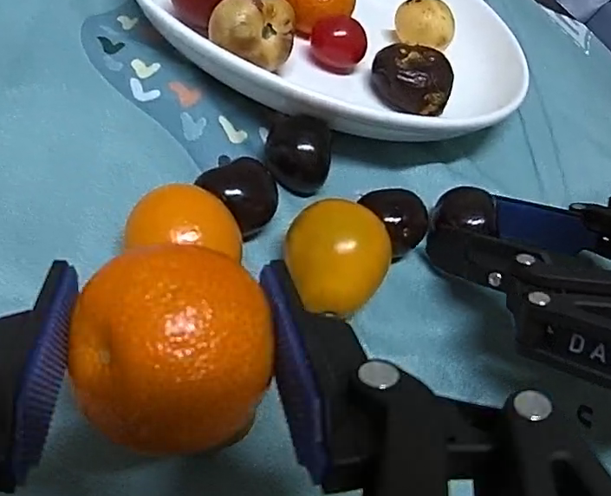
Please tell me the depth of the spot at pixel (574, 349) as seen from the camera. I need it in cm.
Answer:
14.3 centimetres.
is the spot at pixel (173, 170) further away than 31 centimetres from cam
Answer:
No.
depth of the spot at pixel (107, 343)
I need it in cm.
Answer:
9.6 centimetres.
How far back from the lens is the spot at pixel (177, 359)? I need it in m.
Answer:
0.094 metres.
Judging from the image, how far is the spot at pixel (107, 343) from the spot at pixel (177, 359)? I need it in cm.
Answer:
1.4 centimetres.
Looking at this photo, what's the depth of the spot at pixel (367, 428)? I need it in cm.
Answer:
7.8 centimetres.
